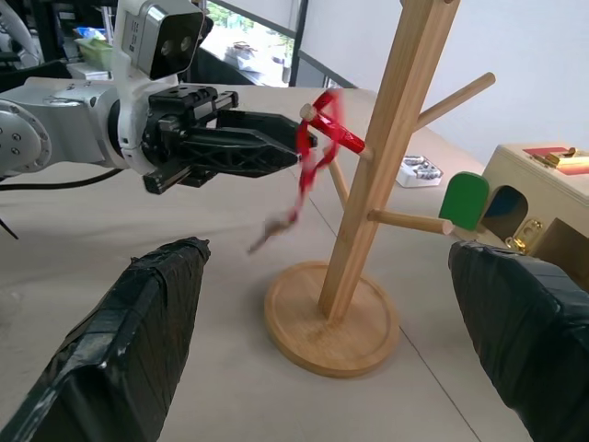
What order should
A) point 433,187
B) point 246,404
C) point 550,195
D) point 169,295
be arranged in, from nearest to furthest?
point 169,295, point 246,404, point 550,195, point 433,187

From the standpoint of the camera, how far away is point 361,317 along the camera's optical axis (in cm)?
33.4

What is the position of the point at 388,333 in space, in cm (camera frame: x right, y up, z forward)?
(8.8, -10.0, 32.2)

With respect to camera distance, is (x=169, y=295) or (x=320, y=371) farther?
(x=320, y=371)

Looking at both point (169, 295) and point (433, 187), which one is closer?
point (169, 295)

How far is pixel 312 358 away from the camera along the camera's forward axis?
11.51 inches

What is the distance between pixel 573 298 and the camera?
0.063 m

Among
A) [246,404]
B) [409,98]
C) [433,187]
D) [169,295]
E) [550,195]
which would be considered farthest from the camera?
[433,187]

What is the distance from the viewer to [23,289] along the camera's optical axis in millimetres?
313

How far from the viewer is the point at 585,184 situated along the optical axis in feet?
1.131

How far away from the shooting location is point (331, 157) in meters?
0.231

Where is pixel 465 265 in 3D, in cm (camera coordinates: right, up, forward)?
(4.4, -1.1, 9.1)

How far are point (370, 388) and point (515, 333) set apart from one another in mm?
244

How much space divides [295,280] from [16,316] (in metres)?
0.239

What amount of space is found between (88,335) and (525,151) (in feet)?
1.496

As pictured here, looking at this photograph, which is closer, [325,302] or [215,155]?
[215,155]

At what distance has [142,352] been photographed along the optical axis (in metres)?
0.062

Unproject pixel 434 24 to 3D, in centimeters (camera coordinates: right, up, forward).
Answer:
(7.8, 10.5, 19.2)

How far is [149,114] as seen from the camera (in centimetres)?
23.0

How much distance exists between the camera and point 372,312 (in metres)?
0.340

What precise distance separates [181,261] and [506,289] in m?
0.071

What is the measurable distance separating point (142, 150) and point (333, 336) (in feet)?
0.696
